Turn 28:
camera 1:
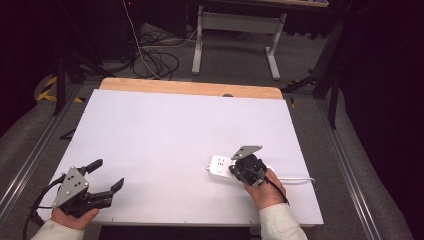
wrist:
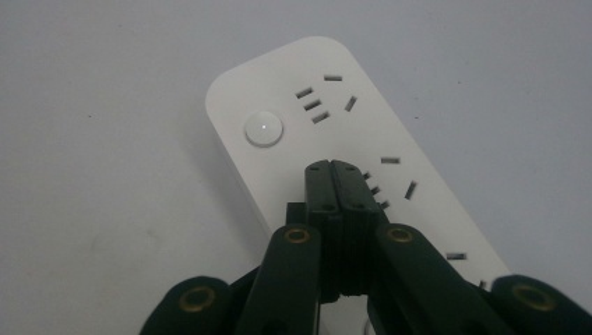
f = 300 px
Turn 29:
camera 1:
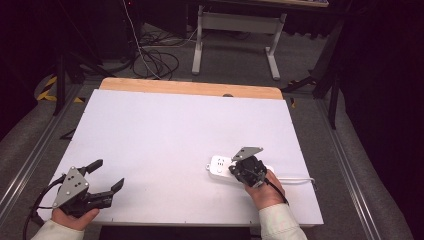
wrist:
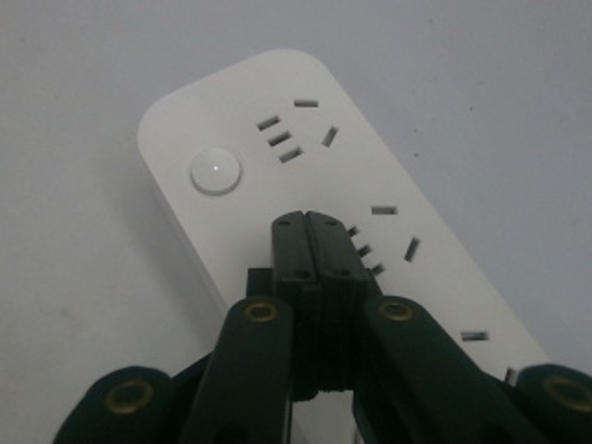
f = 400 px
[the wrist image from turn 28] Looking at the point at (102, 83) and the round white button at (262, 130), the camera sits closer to the round white button at (262, 130).
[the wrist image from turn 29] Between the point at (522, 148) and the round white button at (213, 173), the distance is 5.3 inches.
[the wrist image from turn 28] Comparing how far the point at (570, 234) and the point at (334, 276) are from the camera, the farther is the point at (570, 234).
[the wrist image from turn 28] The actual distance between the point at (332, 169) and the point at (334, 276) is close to 1.2 inches.
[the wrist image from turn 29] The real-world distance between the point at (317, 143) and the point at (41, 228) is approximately 3.9 inches.
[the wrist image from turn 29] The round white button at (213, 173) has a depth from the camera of 4.5 inches.
